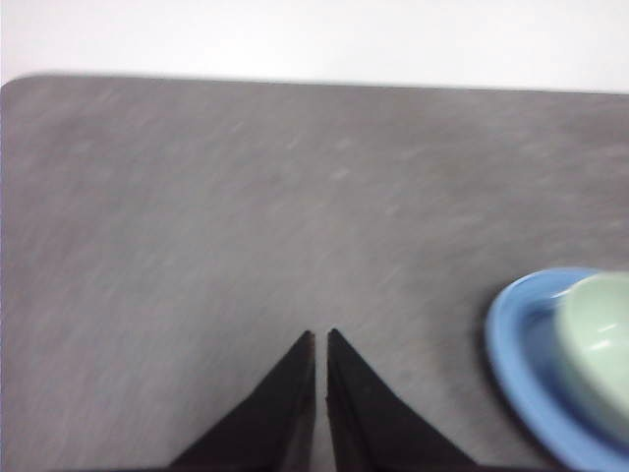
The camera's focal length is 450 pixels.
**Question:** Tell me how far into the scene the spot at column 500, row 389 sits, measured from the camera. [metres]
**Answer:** 0.312 metres

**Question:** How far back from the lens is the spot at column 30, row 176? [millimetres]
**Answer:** 449 millimetres

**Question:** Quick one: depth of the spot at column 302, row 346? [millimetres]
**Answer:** 109 millimetres

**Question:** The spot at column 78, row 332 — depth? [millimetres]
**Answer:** 314 millimetres

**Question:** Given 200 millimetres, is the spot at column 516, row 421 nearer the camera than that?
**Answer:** No

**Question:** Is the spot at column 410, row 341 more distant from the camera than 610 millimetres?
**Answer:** No

